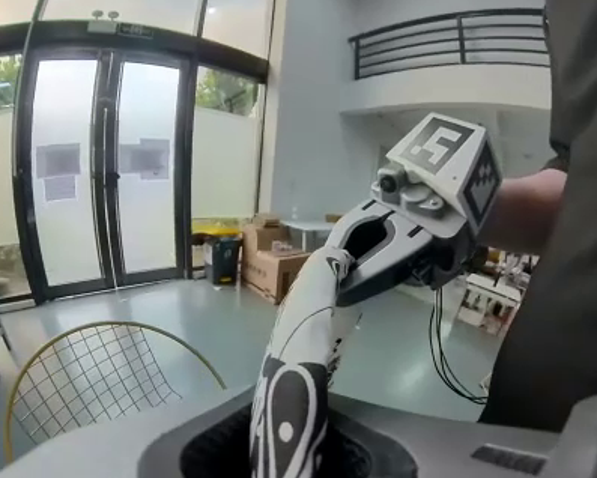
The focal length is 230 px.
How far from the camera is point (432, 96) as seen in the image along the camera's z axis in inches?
83.70

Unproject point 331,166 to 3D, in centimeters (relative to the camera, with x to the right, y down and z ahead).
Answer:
(45.6, -99.8, 311.4)

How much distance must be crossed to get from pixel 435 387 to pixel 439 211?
5.573 feet

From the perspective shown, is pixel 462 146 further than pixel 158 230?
No

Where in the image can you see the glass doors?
(112, 163)

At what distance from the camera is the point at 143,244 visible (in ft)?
6.493

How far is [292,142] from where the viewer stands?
2629 millimetres

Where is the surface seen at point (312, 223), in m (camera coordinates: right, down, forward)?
(0.158, -0.185, 2.669)

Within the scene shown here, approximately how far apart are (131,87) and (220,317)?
2268 mm

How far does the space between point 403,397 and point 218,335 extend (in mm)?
1327

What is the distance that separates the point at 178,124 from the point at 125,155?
0.589 meters

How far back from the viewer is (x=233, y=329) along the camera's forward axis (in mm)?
1575

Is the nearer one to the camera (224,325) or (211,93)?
(224,325)

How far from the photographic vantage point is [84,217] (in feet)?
5.080

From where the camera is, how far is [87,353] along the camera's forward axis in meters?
0.976

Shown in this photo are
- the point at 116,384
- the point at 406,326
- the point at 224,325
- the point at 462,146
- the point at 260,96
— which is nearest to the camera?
the point at 462,146

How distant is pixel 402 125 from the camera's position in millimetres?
3733

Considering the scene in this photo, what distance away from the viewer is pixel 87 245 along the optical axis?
1594mm
